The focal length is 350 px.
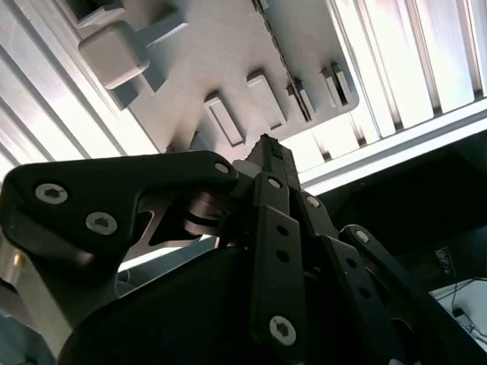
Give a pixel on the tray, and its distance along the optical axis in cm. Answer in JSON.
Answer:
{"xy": [204, 43], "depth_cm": 31.9}

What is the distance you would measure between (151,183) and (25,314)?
0.045 m

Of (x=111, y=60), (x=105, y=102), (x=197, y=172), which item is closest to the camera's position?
(x=197, y=172)

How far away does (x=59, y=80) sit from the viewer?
348 millimetres

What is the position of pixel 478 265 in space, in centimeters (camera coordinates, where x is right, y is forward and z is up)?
(70.4, 103.7, -25.0)

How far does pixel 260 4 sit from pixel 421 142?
219 mm

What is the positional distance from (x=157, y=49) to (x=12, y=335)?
1.981 metres

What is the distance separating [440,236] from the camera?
1010mm

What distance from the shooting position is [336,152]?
0.380m

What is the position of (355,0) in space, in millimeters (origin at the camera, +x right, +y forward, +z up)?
(98, 302, 158)

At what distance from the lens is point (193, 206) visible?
114mm

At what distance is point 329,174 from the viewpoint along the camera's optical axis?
0.395 metres

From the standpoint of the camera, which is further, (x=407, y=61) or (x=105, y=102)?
(x=105, y=102)

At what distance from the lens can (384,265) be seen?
105 mm

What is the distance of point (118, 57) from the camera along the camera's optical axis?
194 mm

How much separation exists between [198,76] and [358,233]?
26.1 cm

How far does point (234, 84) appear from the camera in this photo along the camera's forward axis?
0.337m

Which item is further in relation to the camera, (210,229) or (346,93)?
(346,93)
